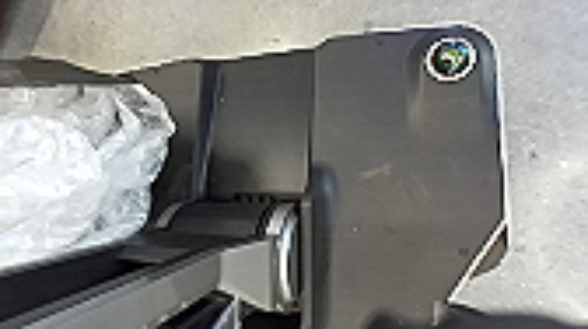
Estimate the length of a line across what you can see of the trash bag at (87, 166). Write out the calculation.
Physical span ≈ 15.2 cm
Edge pixels: (87, 89), (87, 246)
Span in the image = 246 - 89 = 157 px
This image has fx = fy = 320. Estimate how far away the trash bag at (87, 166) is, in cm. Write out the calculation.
Distance from the camera = focal length * physical span / span in the image = 320 * 15.2 / 157 = 31.0 cm
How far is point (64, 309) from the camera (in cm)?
18.0
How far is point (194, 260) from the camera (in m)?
0.24
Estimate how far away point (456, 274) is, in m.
0.35
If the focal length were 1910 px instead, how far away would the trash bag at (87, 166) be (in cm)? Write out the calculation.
Distance from the camera = focal length * physical span / span in the image = 1910 * 15.2 / 157 = 184.9 cm
